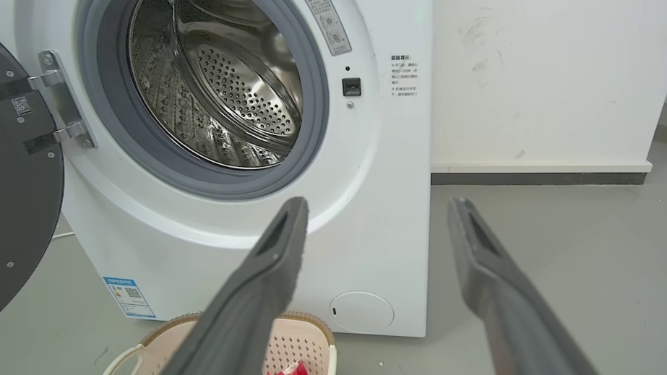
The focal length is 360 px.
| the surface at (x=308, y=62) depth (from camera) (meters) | 0.44 |
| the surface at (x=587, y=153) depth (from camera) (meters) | 0.99 |
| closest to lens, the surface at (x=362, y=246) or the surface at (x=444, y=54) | surface at (x=362, y=246) |
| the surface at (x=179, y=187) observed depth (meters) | 0.59 |
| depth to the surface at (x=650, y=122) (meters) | 0.91 |
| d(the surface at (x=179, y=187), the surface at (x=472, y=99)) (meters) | 0.79 |
